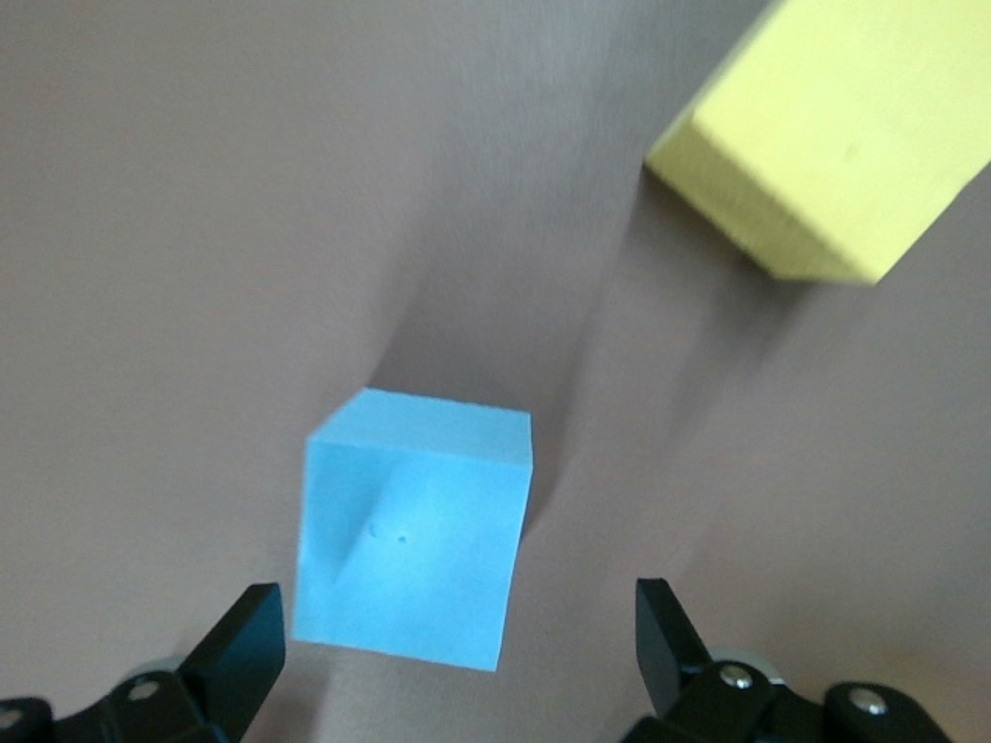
How much space is there between your fingertips and the yellow block at (x=838, y=130)? Measure in mm.
About 149 millimeters.
Say whether the light blue block at (x=418, y=480) is left of the gripper. (Y/N)
Y.
Tell me the distance from the viewpoint to the light blue block at (x=418, y=480). Measure in mm.
About 157 millimeters.
In the end effector frame, what up/down move lines me up with the light blue block at (x=418, y=480)? Measure in mm.
33 millimeters up.
